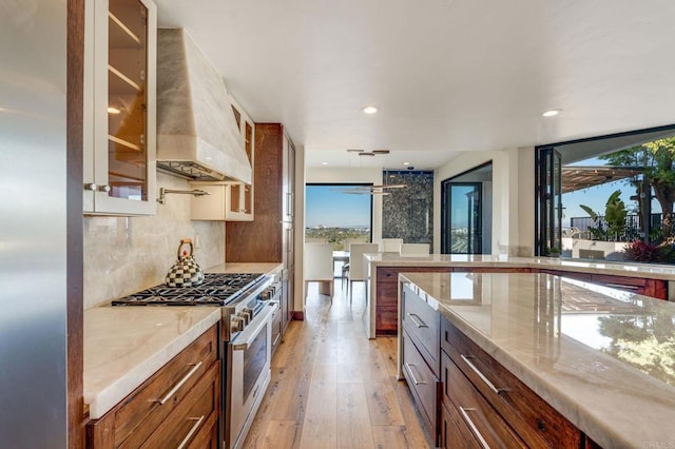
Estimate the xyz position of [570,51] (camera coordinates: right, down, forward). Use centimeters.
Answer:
(137, -103, 197)

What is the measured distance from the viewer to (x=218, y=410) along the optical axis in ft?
5.05

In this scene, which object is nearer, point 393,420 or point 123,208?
point 123,208

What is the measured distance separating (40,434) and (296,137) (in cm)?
378

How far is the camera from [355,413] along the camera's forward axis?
223 cm

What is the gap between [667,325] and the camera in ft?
3.73

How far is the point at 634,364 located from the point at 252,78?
2.49 meters

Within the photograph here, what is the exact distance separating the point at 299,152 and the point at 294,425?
334 centimetres

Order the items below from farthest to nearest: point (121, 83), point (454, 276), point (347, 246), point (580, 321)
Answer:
point (347, 246), point (454, 276), point (121, 83), point (580, 321)

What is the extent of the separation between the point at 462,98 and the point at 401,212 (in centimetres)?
548

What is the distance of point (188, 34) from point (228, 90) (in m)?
0.78

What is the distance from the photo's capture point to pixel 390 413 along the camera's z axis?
7.32 ft

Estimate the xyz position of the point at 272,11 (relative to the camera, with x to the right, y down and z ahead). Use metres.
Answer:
(-0.32, -1.04, 1.62)

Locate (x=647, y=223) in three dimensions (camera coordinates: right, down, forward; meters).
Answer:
(3.27, -0.01, 3.52)

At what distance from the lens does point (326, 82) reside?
246 centimetres

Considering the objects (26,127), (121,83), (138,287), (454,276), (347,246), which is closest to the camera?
(26,127)

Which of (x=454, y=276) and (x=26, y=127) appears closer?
(x=26, y=127)

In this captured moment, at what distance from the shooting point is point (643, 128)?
3.53 meters

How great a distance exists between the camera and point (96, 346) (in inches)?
40.7

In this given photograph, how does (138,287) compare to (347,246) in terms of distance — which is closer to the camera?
(138,287)

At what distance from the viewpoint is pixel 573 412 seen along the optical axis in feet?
2.17

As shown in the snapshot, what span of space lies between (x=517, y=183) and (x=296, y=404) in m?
3.98

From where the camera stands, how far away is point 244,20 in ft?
5.59
